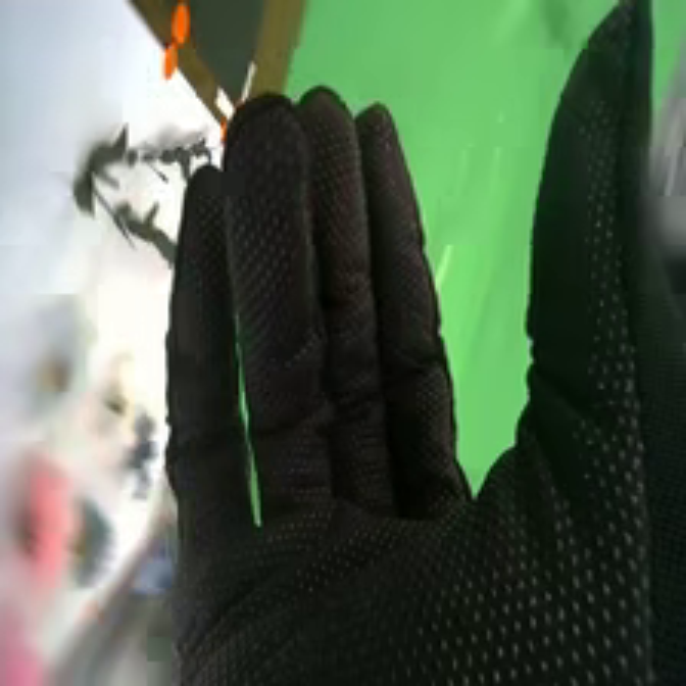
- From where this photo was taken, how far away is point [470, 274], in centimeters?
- Approximately 113.7 cm.
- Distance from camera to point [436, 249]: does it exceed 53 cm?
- yes
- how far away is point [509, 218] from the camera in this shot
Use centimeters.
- Approximately 112.9 cm.
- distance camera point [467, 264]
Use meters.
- 1.133 m.
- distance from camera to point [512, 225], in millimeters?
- 1131 mm from the camera.
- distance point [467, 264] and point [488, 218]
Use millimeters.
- Looks like 108 mm.
